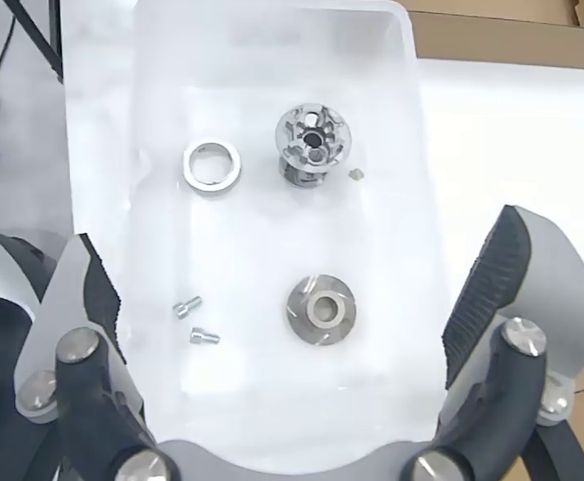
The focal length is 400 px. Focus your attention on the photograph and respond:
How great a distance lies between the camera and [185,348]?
0.312 m

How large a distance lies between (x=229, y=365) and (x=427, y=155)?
0.686ft

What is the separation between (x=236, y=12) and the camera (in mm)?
287

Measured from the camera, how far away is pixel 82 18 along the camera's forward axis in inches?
13.81

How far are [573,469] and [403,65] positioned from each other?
0.253 meters

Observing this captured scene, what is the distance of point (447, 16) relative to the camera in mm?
322

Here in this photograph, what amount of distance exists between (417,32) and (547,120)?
0.534 ft

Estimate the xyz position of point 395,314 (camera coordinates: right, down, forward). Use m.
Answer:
(0.084, 0.061, 0.329)

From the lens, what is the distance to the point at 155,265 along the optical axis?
31.9 cm

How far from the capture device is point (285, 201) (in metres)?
0.336

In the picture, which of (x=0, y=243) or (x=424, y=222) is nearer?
(x=424, y=222)

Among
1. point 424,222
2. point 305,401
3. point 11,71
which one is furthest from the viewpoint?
point 11,71

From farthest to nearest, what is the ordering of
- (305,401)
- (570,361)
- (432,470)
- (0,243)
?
(0,243) > (305,401) > (570,361) > (432,470)

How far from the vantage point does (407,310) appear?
1.082 ft

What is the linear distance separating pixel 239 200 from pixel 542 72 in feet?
1.127

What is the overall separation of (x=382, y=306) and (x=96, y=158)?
0.265m

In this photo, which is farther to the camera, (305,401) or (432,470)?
(305,401)

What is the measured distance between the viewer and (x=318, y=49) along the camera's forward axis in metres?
0.322

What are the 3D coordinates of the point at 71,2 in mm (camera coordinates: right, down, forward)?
(-210, -222, 353)

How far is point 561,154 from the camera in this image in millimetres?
367

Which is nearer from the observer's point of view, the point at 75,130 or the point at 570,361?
the point at 570,361

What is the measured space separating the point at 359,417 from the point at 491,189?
0.740ft

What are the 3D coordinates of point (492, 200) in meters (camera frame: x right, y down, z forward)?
(0.184, -0.034, 0.352)
